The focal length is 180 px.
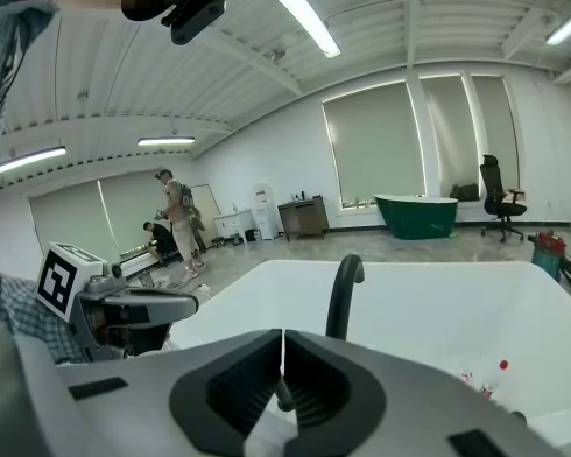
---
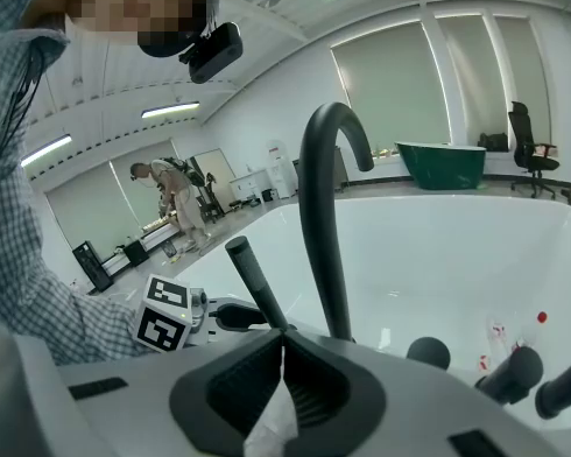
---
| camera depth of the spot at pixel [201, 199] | 14 ft. |
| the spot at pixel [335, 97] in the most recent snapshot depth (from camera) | 9 ft. |
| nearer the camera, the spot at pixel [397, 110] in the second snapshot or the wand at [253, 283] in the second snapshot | The wand at [253, 283] in the second snapshot. |
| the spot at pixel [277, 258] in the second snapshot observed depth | 3 ft. |
